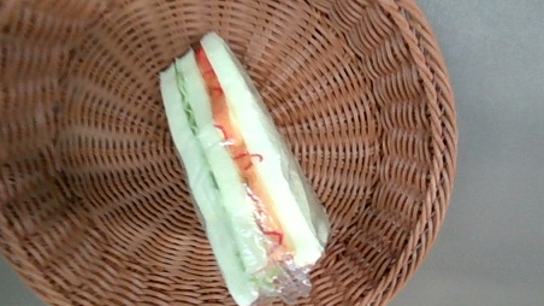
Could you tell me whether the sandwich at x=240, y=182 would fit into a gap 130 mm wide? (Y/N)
Y
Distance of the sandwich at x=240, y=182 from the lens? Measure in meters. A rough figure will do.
0.24 m
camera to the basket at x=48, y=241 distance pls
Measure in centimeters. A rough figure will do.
31 cm
